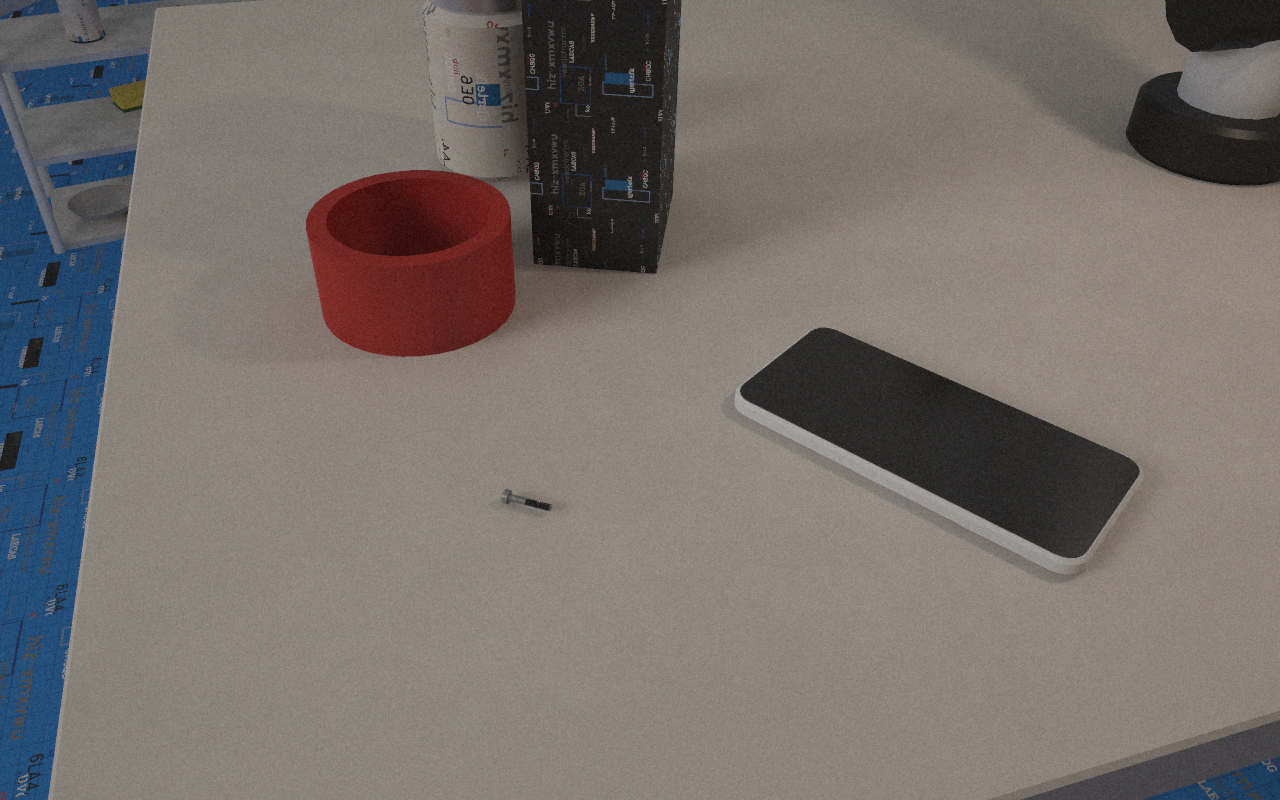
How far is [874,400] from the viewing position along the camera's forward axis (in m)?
0.45

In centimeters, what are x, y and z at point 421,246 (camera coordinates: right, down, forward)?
(-11.3, -8.0, 54.4)

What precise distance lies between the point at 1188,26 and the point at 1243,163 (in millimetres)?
88

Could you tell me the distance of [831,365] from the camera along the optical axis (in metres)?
0.47

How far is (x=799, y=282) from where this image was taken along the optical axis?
1.779 ft

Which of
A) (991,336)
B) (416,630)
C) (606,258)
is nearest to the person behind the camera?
(416,630)

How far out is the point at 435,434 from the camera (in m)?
0.44

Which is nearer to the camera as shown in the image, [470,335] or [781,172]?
[470,335]

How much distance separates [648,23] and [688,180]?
0.17 metres

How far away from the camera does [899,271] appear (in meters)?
0.55

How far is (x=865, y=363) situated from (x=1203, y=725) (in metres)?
0.20

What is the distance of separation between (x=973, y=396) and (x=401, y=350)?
257 millimetres

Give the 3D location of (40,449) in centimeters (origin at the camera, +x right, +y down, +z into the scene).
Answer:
(-94.3, 7.8, 165.0)

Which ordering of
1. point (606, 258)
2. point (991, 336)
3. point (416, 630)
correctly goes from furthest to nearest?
point (606, 258) → point (991, 336) → point (416, 630)

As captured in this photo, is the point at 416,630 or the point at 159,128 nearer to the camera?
the point at 416,630

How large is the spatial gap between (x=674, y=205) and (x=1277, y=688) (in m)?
0.38

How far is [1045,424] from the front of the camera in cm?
44.2

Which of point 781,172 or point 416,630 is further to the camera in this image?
point 781,172

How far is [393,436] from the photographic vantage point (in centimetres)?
43.9

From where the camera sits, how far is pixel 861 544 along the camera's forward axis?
1.298 ft

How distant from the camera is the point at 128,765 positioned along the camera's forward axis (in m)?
0.32

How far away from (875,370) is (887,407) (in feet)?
0.09

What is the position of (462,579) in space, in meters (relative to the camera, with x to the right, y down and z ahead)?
(-0.064, 0.065, 0.377)
